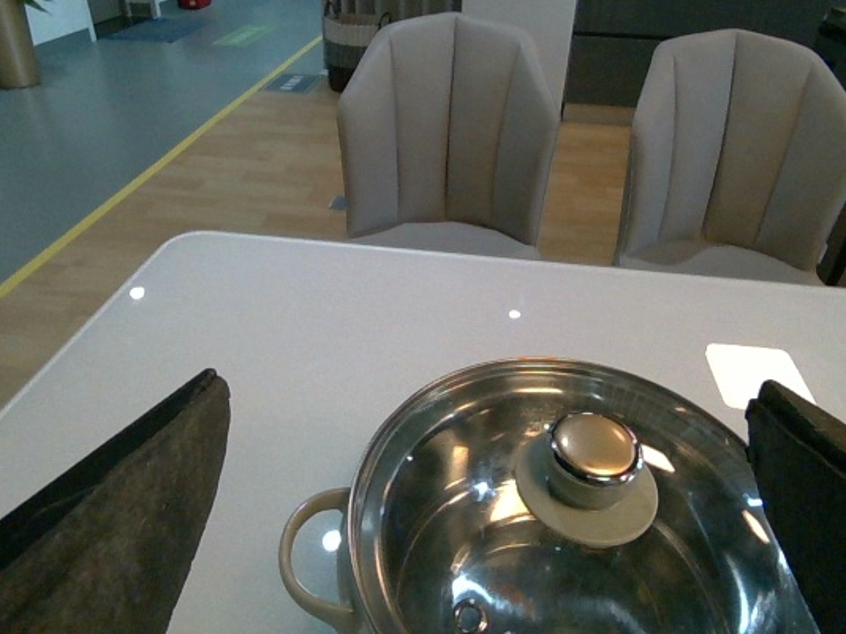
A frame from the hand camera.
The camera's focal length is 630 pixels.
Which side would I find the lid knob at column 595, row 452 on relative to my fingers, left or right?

right

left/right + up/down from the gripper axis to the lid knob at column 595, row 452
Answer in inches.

2.8 in to the right / 6.1 in down

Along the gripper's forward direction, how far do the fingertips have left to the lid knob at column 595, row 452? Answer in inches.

approx. 5.2 in

